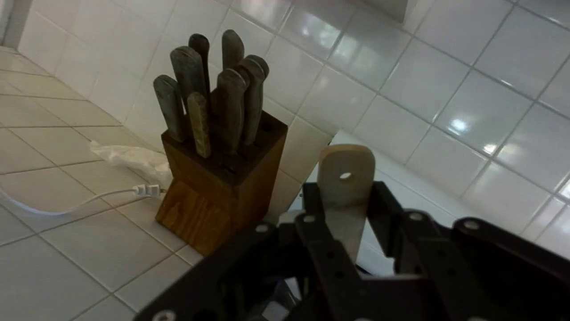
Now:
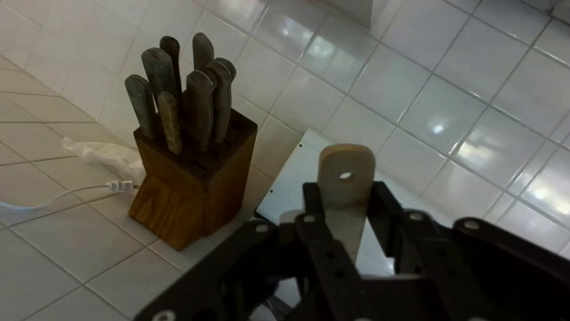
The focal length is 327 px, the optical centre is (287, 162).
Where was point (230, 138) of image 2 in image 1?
[260, 141]
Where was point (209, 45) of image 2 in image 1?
[239, 42]
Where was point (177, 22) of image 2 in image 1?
[202, 23]
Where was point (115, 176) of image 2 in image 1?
[142, 180]
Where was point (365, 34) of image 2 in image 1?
[397, 29]
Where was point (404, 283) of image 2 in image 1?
on the gripper
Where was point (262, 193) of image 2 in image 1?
[290, 197]
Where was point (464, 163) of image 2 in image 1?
[507, 164]
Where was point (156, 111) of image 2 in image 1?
[185, 113]
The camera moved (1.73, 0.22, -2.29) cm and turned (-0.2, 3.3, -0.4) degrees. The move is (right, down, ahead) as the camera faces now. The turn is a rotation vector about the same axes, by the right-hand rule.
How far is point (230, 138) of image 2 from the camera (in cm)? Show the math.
In image 1: (260, 141)
Lens distortion: small
Without the rotation = (260, 141) rotated by (0.2, -3.3, 0.4) degrees = (241, 139)
Shift in x = 241 - 230 = 11 px
Pixels from centre = 241 - 287 = -46 px
Depth = (focal length * move right - pixels from centre * move ahead) / shift = (327 * 1.73 - (-46) * (-2.29)) / 11 = (565.71 - 105.34) / 11 = 460.37 / 11 = 41.9 cm
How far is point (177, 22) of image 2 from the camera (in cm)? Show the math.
In image 1: (202, 23)
Lens distortion: small
Without the rotation = (202, 23) rotated by (0.2, -3.3, 0.4) degrees = (182, 19)
Shift in x = 182 - 177 = 5 px, too small to triangulate
Depth: about 65.7 cm
